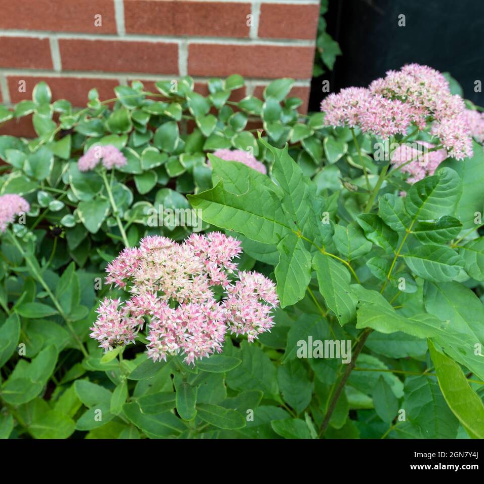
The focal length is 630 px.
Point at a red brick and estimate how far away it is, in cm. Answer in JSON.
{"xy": [250, 61], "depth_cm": 88.9}
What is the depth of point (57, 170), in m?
0.89
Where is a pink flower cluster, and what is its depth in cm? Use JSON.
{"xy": [184, 297], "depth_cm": 46.1}
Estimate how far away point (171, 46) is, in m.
0.88
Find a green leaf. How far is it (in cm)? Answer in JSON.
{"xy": [243, 212], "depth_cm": 43.0}
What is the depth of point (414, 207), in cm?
46.5
